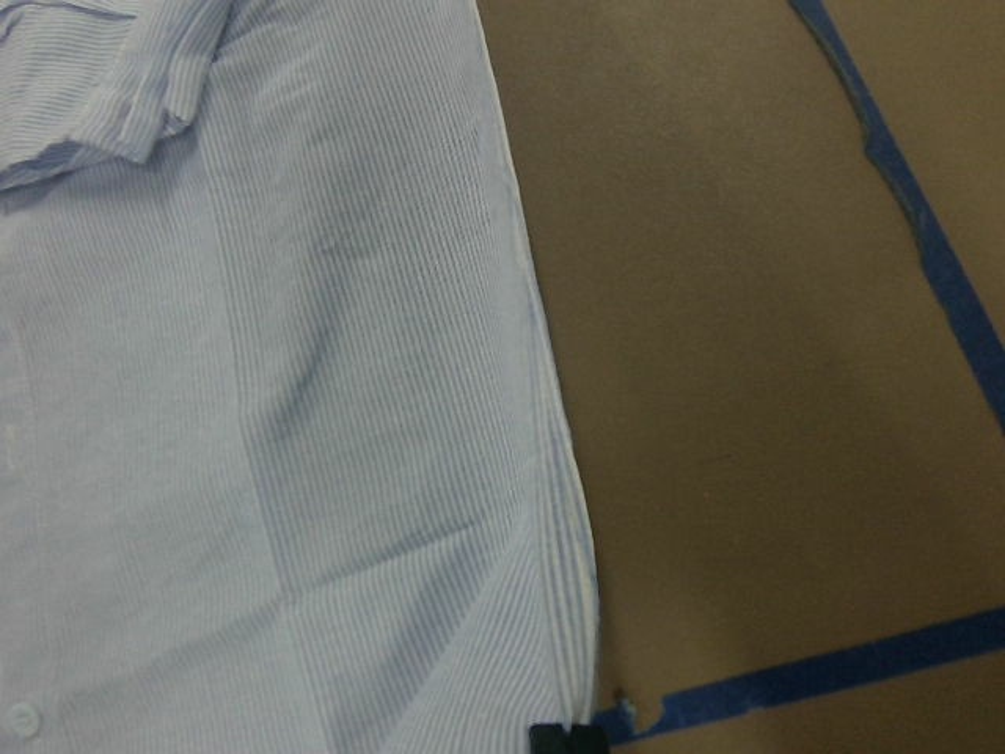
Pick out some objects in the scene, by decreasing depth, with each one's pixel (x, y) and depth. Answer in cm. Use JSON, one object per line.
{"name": "blue tape", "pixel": [969, 322], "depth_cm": 21.0}
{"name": "blue tape", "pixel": [977, 635], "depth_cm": 19.3}

